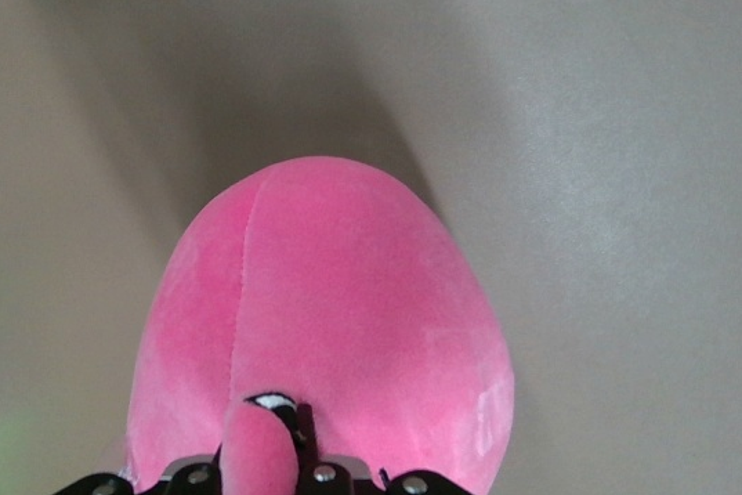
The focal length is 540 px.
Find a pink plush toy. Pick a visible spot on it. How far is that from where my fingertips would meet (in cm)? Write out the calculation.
Where the fingertips would meet: at (274, 432), depth ≈ 16.4 cm
Pink plush toy: at (317, 286), depth ≈ 18.3 cm
Ahead = object depth - fingertip depth = 18.3 - 16.4 = 1.9 cm
Right of the fingertips ≈ 1.3 cm
Down from the fingertips ≈ -4.3 cm
Straight-line distance = √(ahead² + right² + down²) = √(1.9² + 1.3² + (-4.3)²) = 4.9 cm
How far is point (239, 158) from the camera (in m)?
0.363
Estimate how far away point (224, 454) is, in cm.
12.5
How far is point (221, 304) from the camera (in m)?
0.186
